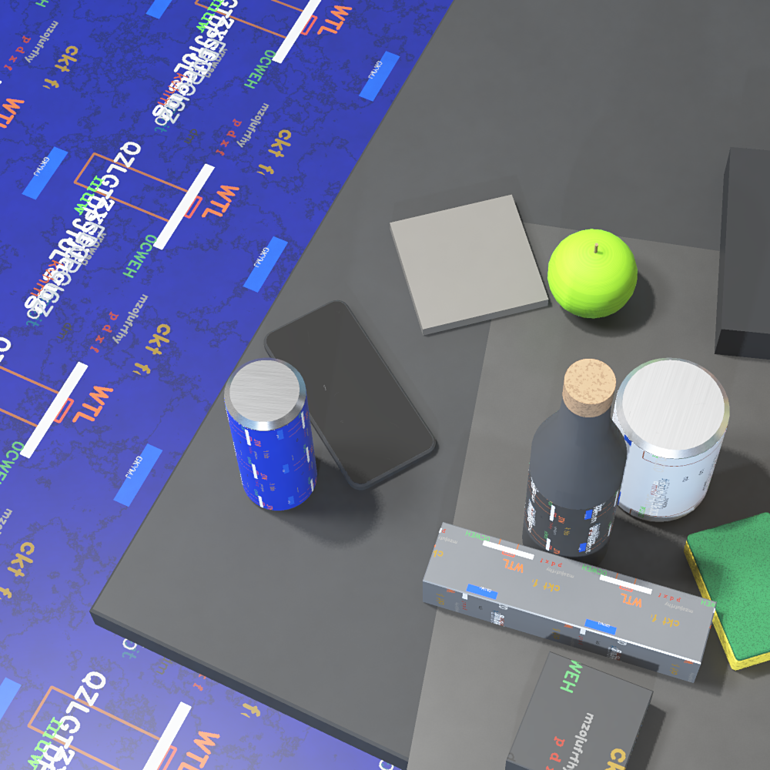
How far into the scene is the spot at (x=278, y=506), counting from the camera? Use metres.
1.29 m
Please report the distance between the lens and the can located at (x=669, y=436). Use metres.
1.20 m
Between the spot at (x=247, y=329) and the spot at (x=455, y=383), which is further from where the shot was taken?
The spot at (x=247, y=329)
